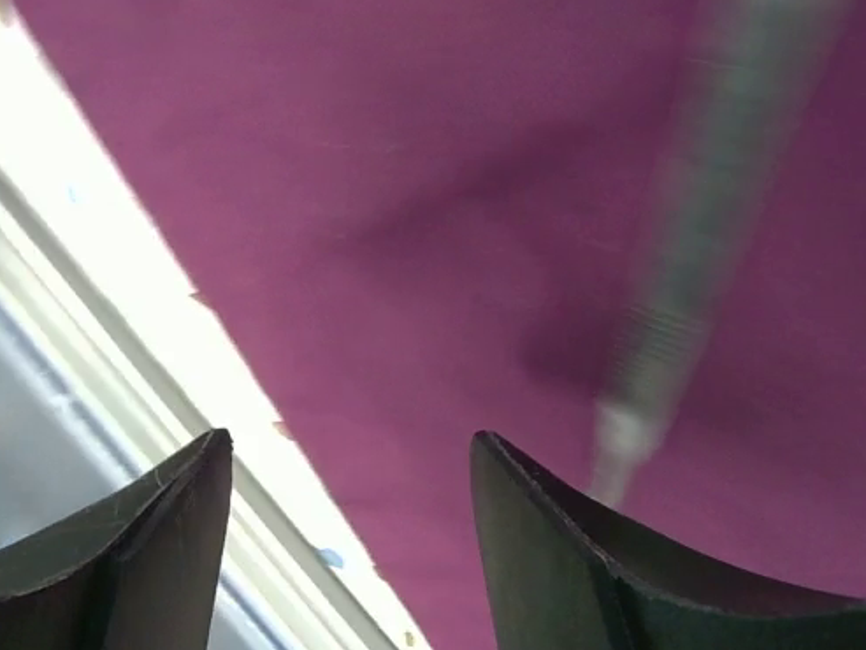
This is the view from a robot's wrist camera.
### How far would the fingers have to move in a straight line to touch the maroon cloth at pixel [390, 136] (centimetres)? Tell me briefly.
From the fingertips, the distance to the maroon cloth at pixel [390, 136] comes to 6.8 centimetres.

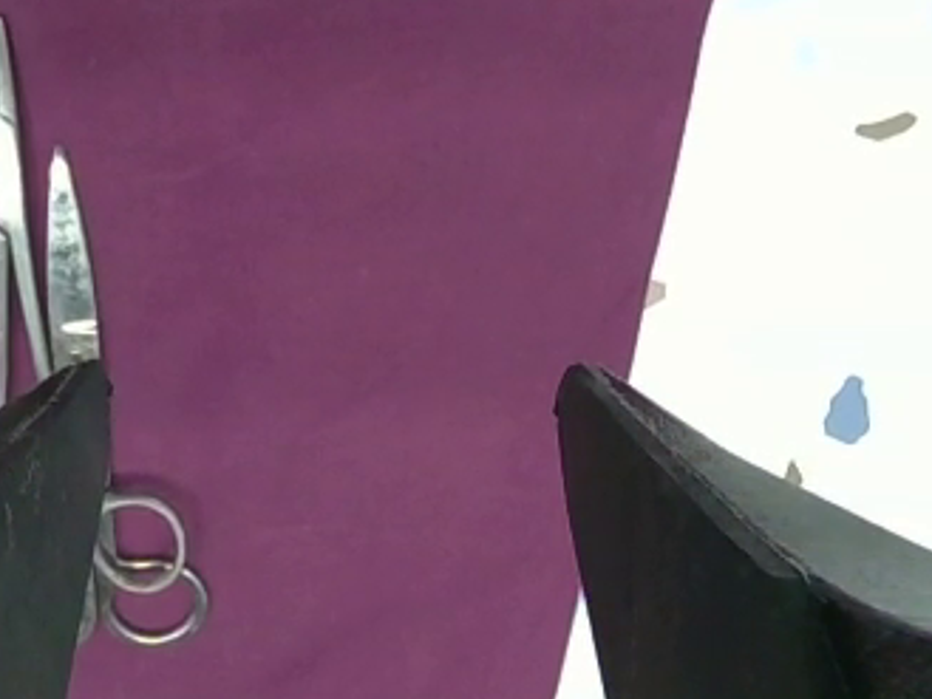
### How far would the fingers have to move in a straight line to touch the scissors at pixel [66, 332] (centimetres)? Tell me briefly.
From the fingertips, the distance to the scissors at pixel [66, 332] comes to 11.2 centimetres.

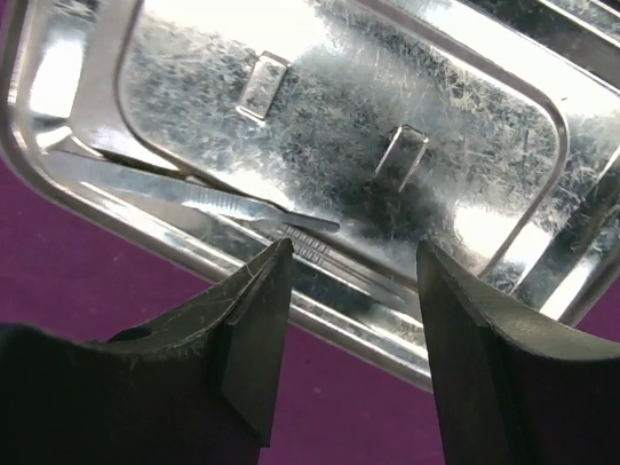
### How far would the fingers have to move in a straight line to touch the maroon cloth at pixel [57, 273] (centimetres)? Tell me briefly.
From the fingertips, the distance to the maroon cloth at pixel [57, 273] comes to 15.2 centimetres.

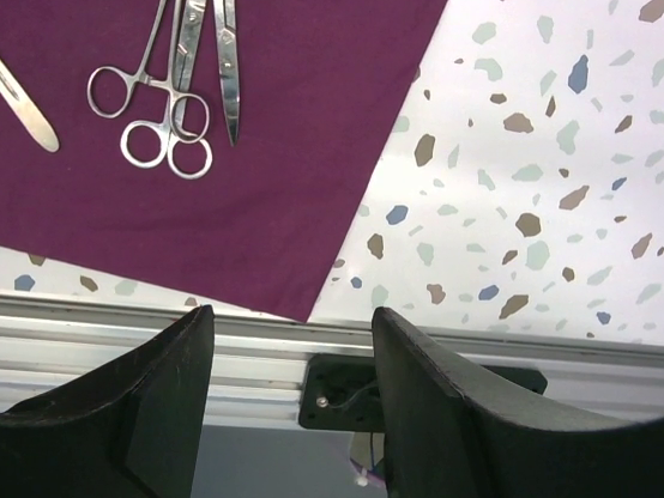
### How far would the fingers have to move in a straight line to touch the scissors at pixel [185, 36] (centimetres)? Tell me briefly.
From the fingertips, the distance to the scissors at pixel [185, 36] comes to 18.8 centimetres.

